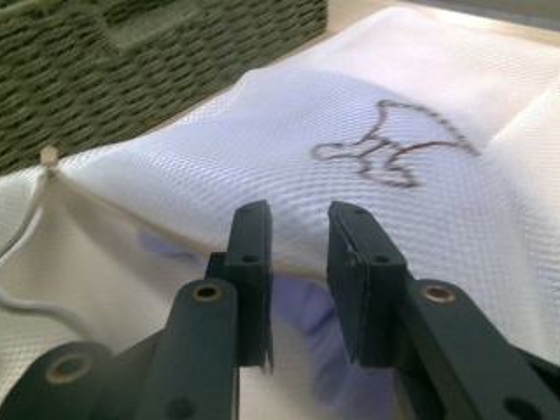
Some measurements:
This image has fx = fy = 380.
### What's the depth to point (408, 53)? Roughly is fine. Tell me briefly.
From the lens, point (408, 53) is about 35 centimeters away.

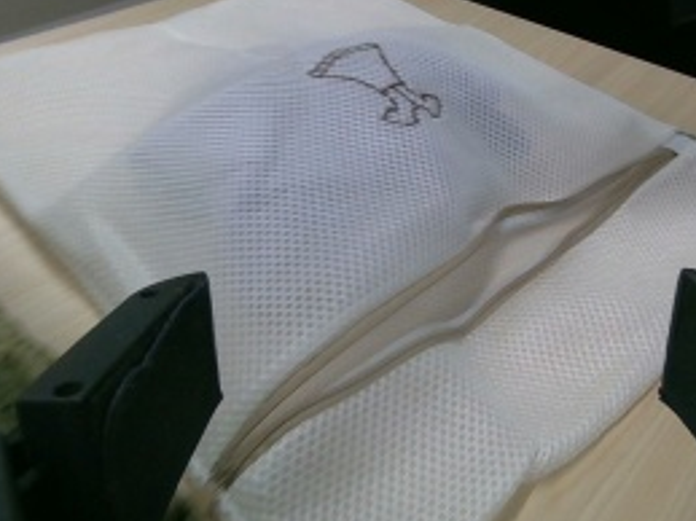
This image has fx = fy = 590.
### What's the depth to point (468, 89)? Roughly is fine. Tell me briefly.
From the lens, point (468, 89) is about 35 centimeters away.

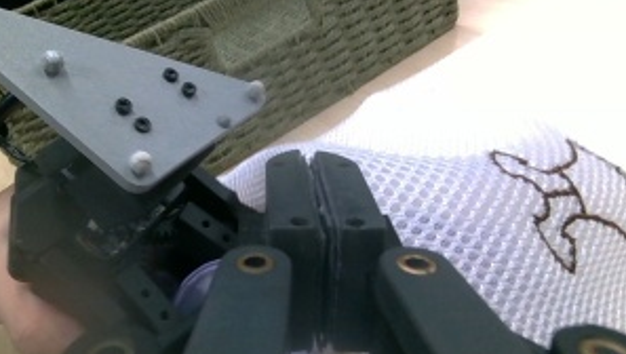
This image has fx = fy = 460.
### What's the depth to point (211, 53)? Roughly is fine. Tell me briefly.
From the lens, point (211, 53) is about 30 centimeters away.

